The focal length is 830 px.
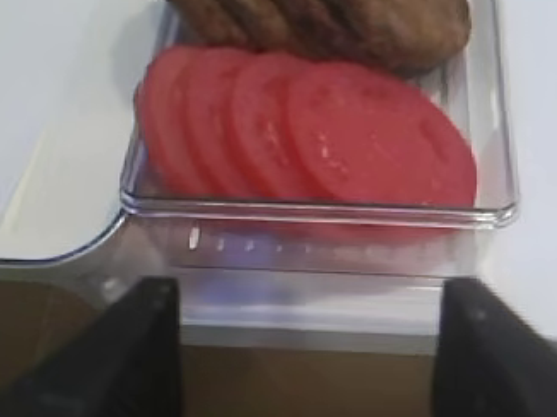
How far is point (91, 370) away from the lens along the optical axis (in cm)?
9.1

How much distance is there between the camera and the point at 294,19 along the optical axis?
326mm

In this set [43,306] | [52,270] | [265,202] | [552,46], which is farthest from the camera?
[43,306]

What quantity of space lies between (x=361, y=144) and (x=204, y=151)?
0.062 meters

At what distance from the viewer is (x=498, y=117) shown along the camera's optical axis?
1.084 ft

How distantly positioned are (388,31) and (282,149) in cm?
7.1

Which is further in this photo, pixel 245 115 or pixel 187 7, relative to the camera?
pixel 187 7

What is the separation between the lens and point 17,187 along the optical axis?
0.339 m

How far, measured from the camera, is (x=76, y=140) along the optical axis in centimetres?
35.4

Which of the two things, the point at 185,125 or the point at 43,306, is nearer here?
the point at 185,125

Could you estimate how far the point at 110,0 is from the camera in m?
0.404

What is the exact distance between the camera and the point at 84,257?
0.987 feet

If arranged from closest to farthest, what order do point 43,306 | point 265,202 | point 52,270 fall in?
1. point 265,202
2. point 52,270
3. point 43,306

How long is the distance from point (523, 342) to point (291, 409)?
1.064 meters

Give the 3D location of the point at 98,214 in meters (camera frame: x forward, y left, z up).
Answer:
(0.332, 0.071, -0.002)

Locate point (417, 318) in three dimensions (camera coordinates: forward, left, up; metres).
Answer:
(0.301, -0.050, -0.040)

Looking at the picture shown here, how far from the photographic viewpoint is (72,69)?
37.9cm

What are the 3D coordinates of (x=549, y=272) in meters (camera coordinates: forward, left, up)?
(0.308, -0.101, -0.024)

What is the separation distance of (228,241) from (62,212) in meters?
0.074

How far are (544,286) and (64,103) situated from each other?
21.4cm

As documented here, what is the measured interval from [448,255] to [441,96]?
0.083 meters

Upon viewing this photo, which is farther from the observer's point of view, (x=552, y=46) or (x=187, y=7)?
(x=552, y=46)

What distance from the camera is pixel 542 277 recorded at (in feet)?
1.008
